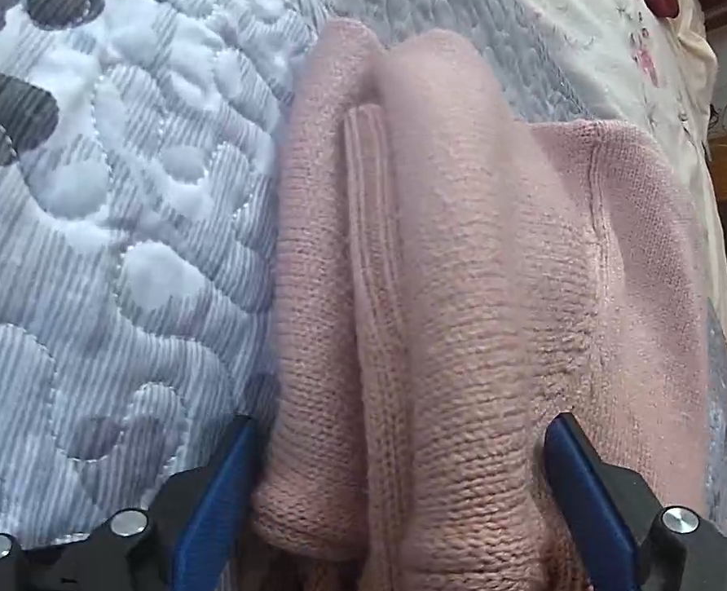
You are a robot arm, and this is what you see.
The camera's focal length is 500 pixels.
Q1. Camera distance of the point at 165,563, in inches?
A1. 2.7 in

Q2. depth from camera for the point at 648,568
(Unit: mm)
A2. 63 mm

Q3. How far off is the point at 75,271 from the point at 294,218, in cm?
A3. 5.6 cm

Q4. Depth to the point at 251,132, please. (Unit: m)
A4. 0.131 m

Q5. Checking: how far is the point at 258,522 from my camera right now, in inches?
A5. 3.9 in

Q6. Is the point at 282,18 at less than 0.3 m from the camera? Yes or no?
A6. yes

